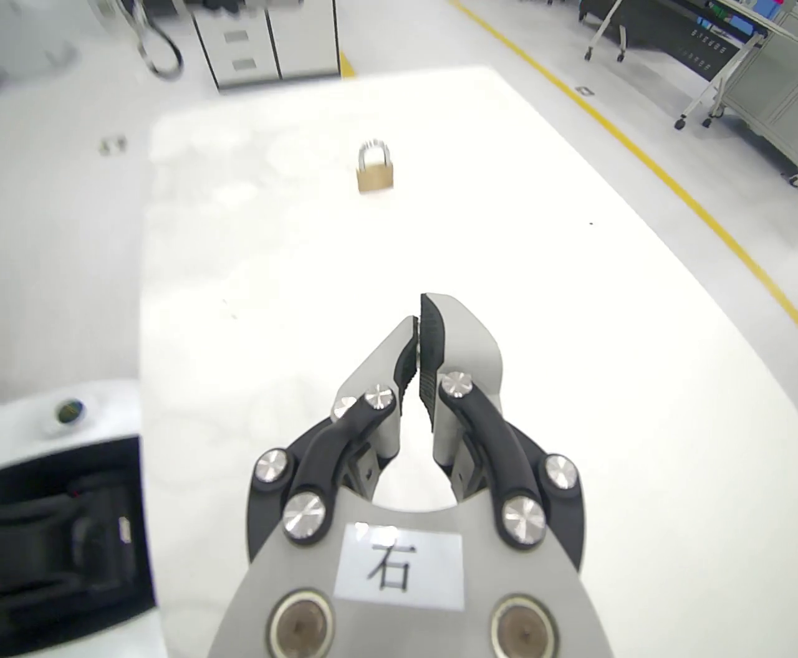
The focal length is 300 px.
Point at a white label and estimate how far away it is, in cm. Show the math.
Location: (389, 565)
Edge pixels: (339, 559), (463, 574)
Size in the image = sqrt((463 - 339)^2 + (574 - 559)^2) = 125 px
Physical size: about 2.1 cm
Distance = focal length * physical size / size in the image = 300 * 2.1 / 125 = 5.0 cm
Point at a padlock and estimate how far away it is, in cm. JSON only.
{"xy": [372, 177], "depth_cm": 35.8}
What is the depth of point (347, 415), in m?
0.08
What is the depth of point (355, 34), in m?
2.33
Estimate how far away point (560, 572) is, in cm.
4.8
